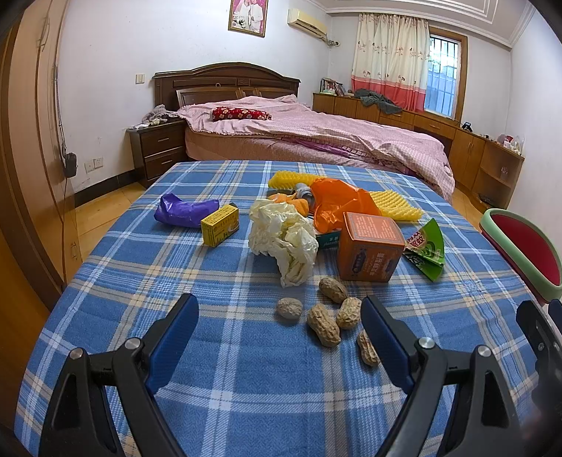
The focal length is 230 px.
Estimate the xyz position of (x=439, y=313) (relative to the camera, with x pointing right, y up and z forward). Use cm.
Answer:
(13.8, -7.3, 15.1)

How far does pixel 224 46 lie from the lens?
1782mm

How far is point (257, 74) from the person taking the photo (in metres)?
2.241

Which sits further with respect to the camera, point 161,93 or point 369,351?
point 161,93

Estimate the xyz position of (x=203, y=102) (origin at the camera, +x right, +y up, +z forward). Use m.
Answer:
(-0.751, 1.229, 1.876)

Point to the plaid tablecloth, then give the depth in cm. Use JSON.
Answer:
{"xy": [217, 378], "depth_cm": 11.1}

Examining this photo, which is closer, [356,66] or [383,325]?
[383,325]

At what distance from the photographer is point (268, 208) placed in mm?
177

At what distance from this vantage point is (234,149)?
1348 millimetres

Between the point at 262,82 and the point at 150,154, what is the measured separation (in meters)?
1.686

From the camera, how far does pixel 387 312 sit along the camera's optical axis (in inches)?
3.36

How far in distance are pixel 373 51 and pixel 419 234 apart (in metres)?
3.846

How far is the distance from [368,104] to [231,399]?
138.36 inches

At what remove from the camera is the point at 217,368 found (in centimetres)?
11.7

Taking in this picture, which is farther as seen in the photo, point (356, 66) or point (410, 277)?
point (356, 66)

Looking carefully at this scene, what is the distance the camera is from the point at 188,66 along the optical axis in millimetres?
1631

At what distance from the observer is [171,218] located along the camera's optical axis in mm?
233

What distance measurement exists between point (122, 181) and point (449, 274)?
2224 millimetres
